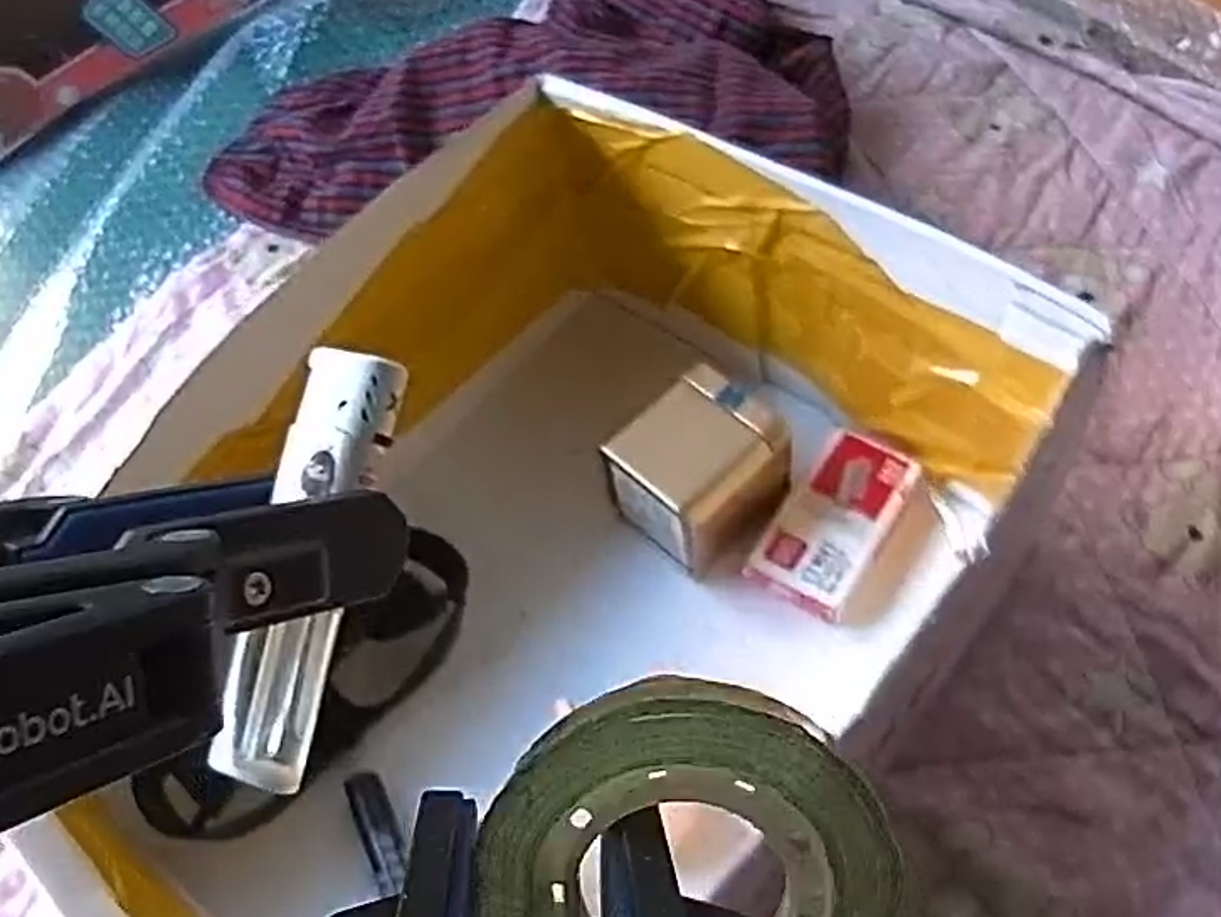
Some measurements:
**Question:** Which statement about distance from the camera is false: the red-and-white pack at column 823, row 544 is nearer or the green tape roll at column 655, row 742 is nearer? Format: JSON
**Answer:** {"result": "the red-and-white pack is nearer"}

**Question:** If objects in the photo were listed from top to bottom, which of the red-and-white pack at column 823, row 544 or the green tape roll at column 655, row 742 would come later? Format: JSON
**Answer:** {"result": "the green tape roll"}

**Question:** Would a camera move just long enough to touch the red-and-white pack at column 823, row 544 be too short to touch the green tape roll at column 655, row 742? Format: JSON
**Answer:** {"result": "no"}

